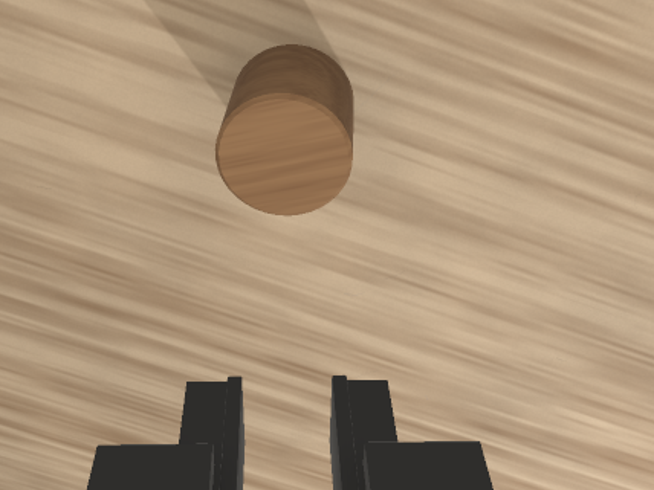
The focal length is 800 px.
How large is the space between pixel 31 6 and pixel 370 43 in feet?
0.359

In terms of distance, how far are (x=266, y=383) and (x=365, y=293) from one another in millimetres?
64

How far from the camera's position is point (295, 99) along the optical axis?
0.728ft

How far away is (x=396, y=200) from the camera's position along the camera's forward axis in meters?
0.286

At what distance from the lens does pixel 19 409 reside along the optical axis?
0.356m

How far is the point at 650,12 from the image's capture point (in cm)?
24.6

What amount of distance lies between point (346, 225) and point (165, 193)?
0.067 m

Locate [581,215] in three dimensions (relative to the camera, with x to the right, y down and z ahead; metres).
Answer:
(0.090, -0.010, 0.287)

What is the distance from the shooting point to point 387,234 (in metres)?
0.295

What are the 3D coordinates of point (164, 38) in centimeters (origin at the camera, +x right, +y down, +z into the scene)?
(-5.3, -6.7, 25.5)

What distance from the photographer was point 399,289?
30.9 centimetres

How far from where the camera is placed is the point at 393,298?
0.311 metres

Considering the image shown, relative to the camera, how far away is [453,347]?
0.324m
